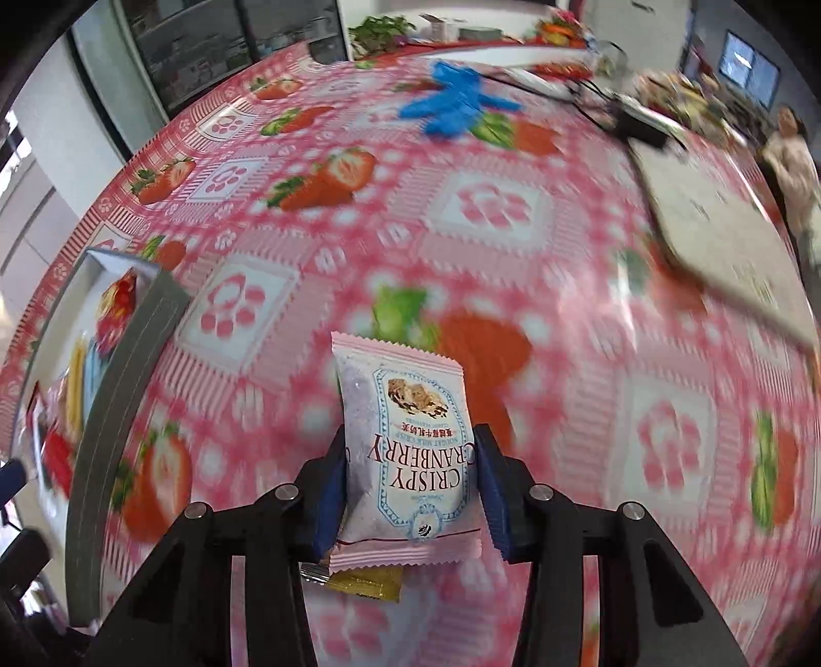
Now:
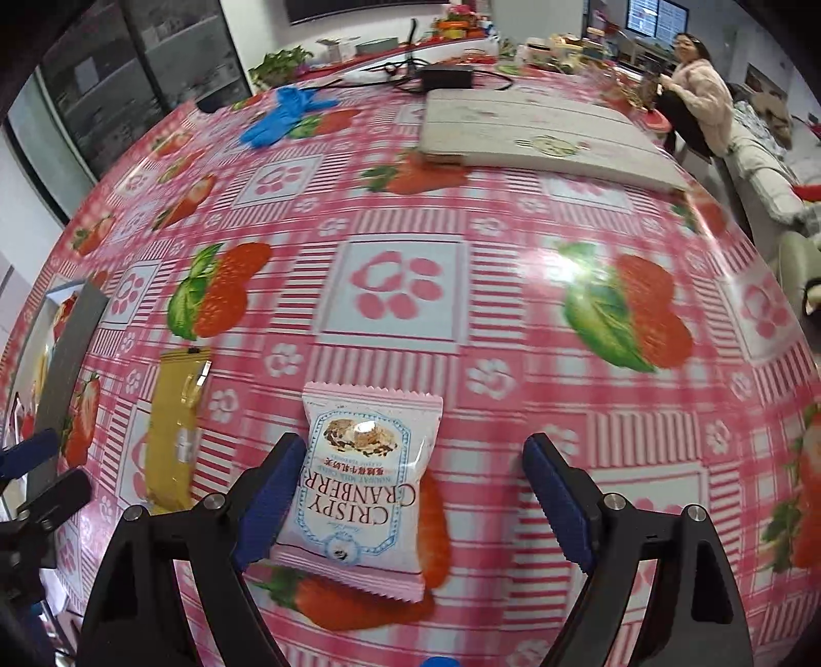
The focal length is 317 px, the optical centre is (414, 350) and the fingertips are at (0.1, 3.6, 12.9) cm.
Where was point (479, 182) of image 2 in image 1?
[713, 317]
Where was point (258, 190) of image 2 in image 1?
[467, 213]
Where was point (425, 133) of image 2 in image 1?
[664, 222]
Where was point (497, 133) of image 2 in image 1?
[718, 248]
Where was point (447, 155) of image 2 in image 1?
[694, 270]
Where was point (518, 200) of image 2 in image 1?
[738, 353]
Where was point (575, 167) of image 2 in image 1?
[770, 316]
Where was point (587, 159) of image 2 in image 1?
[775, 306]
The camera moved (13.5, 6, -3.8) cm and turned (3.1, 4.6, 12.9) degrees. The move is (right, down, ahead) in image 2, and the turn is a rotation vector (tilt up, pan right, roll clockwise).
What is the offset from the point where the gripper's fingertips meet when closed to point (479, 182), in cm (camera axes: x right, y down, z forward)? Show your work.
Match in image 1: (713, 317)
Lens distortion: too large to triangulate
Estimated depth: about 19.6 cm
Right of the camera: about 4.5 cm
Down from the camera: about -11.7 cm
Offset = (right, down, depth) - fingertips = (4.5, -11.7, 19.6) - (0.1, 3.6, 12.9) = (4.4, -15.3, 6.7) cm
Between the fingers? no
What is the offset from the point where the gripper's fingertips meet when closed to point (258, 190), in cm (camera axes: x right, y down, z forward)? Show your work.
Match in image 1: (467, 213)
Lens distortion: too large to triangulate
Estimated depth: about 22.6 cm
Right of the camera: about -13.6 cm
Down from the camera: about -13.9 cm
Offset = (right, down, depth) - fingertips = (-13.6, -13.9, 22.6) - (0.1, 3.6, 12.9) = (-13.7, -17.5, 9.7) cm
Between the fingers? no
